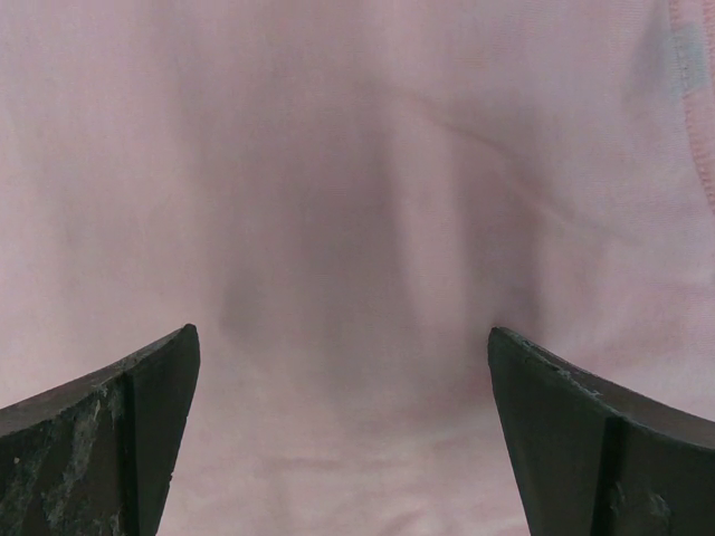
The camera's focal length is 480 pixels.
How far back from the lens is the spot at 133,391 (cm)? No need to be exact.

Approximately 10 centimetres.

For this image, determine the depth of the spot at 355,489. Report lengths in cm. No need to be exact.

About 17 centimetres.

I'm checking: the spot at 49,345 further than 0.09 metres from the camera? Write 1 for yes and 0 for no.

1

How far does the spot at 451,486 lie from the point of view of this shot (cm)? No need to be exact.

That's 17 centimetres.

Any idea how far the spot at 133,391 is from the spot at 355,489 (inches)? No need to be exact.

Roughly 4 inches in a straight line.

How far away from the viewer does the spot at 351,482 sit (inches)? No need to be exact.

Maybe 7 inches.

